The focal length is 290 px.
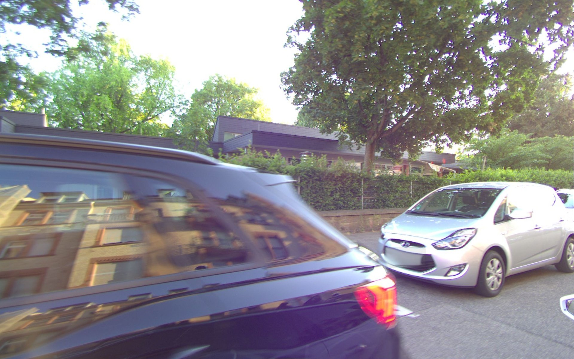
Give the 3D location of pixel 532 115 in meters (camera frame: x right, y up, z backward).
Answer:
(29.28, 7.62, -35.42)

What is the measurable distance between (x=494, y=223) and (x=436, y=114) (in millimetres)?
7222

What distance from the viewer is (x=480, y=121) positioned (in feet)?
36.3

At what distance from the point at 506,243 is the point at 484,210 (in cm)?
57

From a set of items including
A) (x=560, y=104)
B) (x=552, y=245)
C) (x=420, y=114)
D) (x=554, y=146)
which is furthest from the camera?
(x=560, y=104)

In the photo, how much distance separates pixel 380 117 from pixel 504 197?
6.36 metres

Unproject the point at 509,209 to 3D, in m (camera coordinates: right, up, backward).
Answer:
(3.32, -0.40, -4.44)

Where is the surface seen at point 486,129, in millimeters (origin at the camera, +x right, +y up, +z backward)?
(9113, 2331, -13593)

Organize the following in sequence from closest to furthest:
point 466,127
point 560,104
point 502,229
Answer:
point 502,229
point 466,127
point 560,104

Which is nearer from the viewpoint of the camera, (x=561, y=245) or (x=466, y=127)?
(x=561, y=245)

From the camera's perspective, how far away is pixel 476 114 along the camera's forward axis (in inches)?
502

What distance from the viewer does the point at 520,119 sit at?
1379 inches

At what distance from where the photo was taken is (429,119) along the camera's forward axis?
10.8m

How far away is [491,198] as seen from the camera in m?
4.58

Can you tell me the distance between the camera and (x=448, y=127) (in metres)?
11.2

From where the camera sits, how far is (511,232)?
14.7ft

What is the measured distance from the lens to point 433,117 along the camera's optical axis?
10591 mm

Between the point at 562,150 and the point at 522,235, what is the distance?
27.6m

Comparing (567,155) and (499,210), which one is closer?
(499,210)

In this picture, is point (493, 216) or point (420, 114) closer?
point (493, 216)

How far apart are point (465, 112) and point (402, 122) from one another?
242 cm

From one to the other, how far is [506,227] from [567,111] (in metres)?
45.5

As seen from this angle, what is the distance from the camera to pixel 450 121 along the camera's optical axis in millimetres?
12158
